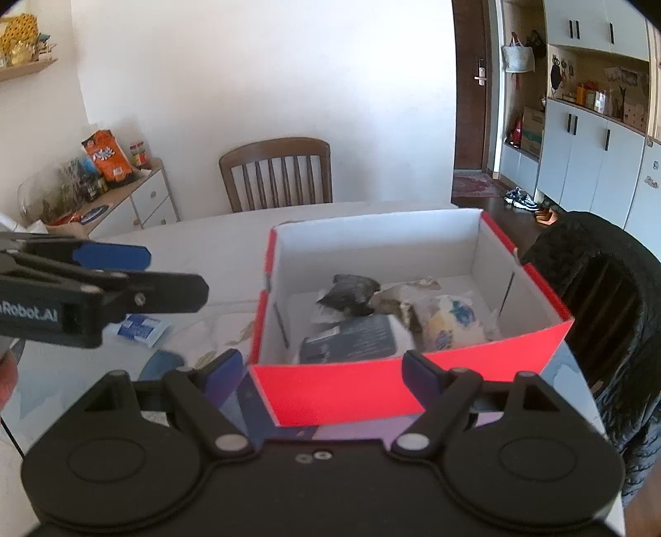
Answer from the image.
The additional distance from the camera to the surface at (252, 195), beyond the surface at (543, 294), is 39.9 inches.
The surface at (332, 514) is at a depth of 1.5 inches.
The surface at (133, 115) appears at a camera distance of 39.4 inches.
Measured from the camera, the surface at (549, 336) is 8.2 inches away.
